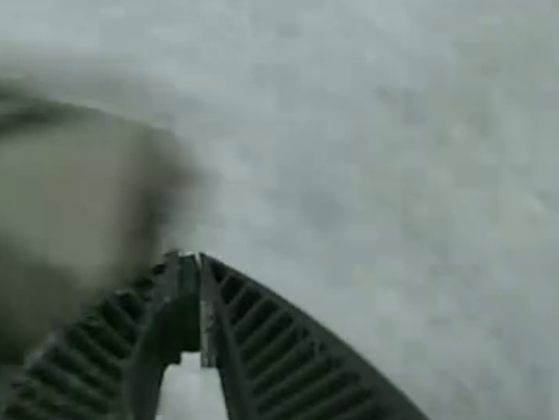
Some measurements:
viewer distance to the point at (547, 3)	180 mm
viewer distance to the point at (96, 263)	168 mm
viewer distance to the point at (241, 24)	167 mm
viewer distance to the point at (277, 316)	113 mm
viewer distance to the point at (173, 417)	177 mm
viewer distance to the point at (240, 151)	171 mm
